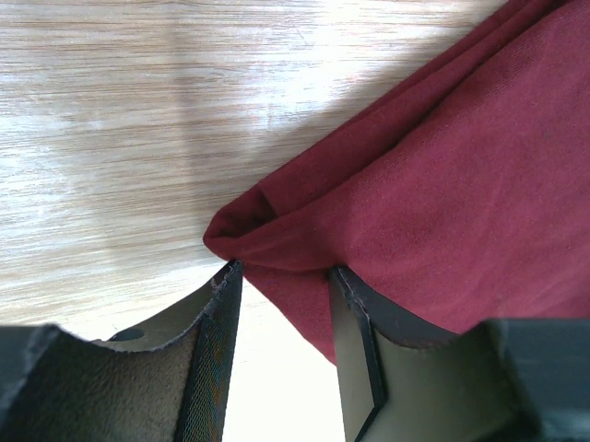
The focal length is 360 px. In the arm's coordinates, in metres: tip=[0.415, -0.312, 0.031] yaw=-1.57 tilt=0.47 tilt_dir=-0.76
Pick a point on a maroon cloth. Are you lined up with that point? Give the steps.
Maroon cloth: at (449, 193)
Where the gripper would land: (287, 267)
Gap right in the image ≈ 0.066 m
Gap up in the image ≈ 0.027 m
Image right, in the arm's axes = (cos(yaw), sin(yaw)) = (cos(-1.57), sin(-1.57)) = (0.001, -1.000)
Image up, in the arm's axes = (-sin(yaw), cos(yaw)) = (1.000, 0.001)
Move = gap right × image right + gap up × image up = 0.066 × (0.001, -1.000) + 0.027 × (1.000, 0.001) = (0.027, -0.066) m
Target = tip + move = (0.415, -0.312) + (0.027, -0.066) = (0.442, -0.378) m
Length of the move = √(0.027² + (-0.066)²) = 0.071 m
Lined up (within 0.02 m)? 0.071 ≥ 0.02, so no
